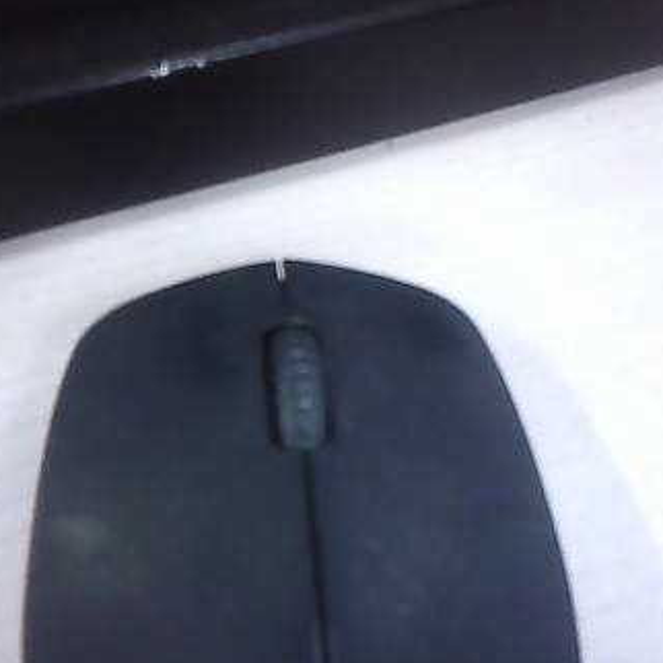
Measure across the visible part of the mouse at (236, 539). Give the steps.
Physical size: about 5.7 cm
Endpoints: (31, 539), (554, 539)
Apparent size = 554 - 31 = 523 px
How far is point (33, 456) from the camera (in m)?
0.128
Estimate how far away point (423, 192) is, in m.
0.155
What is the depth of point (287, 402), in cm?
10.5
